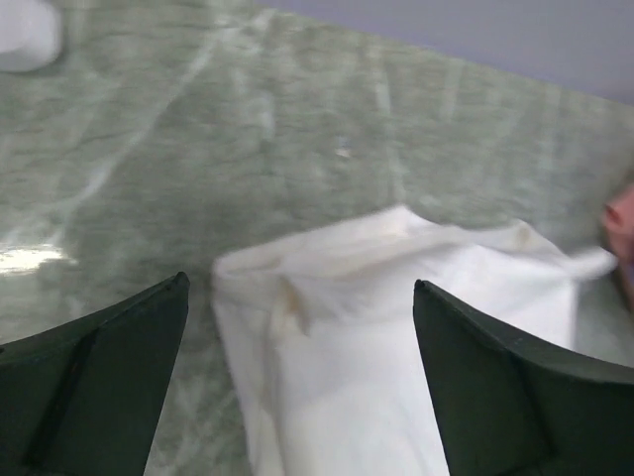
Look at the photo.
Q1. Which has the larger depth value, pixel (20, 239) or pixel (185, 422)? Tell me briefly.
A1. Between pixel (185, 422) and pixel (20, 239), the one that lies farther from the camera is pixel (185, 422).

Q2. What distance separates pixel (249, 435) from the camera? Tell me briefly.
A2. The range from the camera to pixel (249, 435) is 241 millimeters.

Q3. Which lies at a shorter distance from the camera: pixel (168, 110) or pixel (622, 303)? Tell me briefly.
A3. Of pixel (168, 110) and pixel (622, 303), the lower depth value goes to pixel (168, 110).

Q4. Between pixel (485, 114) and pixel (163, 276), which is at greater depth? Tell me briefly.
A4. For pixel (485, 114) versus pixel (163, 276), the deeper object is pixel (485, 114).

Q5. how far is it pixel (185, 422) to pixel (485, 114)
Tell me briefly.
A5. The vector from pixel (185, 422) to pixel (485, 114) has a length of 346 millimeters.

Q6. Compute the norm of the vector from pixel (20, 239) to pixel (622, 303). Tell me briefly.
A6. The segment joining pixel (20, 239) and pixel (622, 303) has a length of 598 millimeters.

